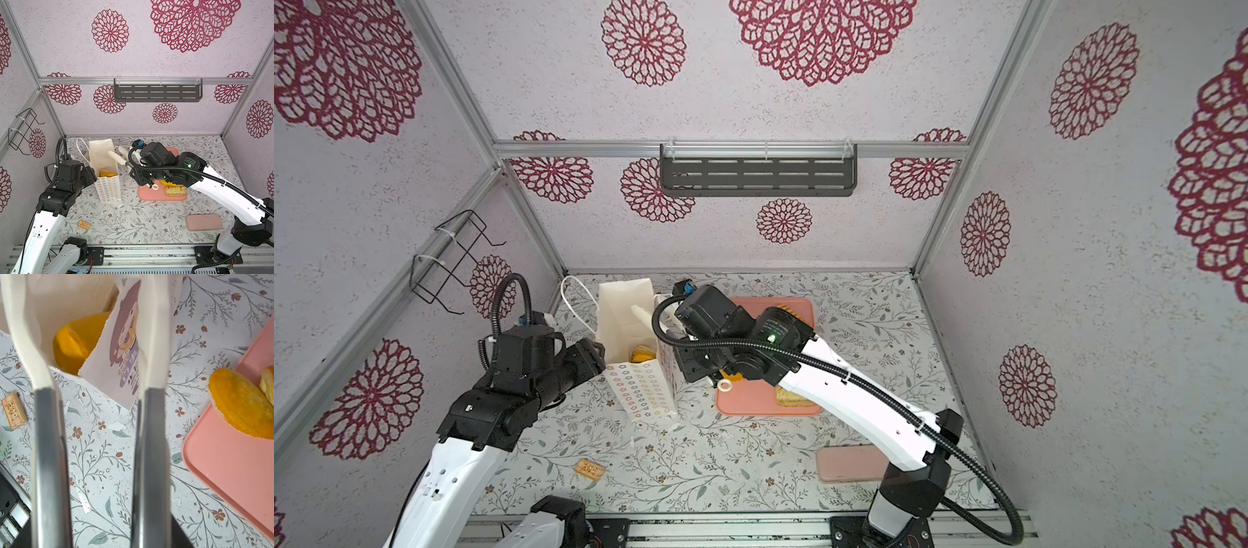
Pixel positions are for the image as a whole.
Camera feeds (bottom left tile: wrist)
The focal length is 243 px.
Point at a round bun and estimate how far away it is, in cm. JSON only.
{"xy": [244, 403], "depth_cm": 32.4}
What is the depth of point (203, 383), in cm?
39.9
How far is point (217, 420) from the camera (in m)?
0.377
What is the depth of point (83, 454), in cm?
41.9
